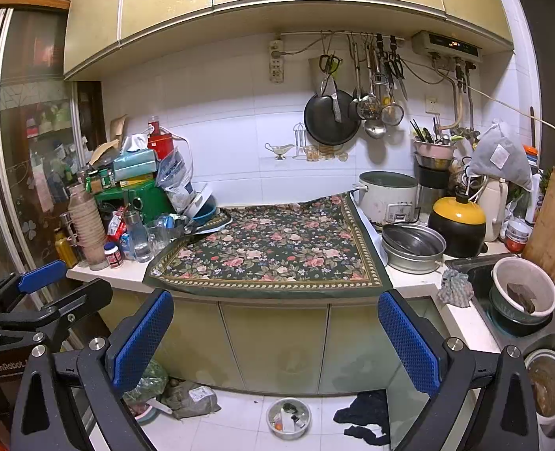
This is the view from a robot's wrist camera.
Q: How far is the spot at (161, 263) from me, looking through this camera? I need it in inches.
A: 29.2 in
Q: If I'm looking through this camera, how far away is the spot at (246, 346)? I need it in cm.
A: 78.8 cm
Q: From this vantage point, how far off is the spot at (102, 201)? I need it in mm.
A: 852 mm
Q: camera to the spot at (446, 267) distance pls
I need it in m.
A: 0.632 m
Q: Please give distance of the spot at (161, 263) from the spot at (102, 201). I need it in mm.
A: 454 mm
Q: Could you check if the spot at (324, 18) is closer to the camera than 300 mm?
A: No
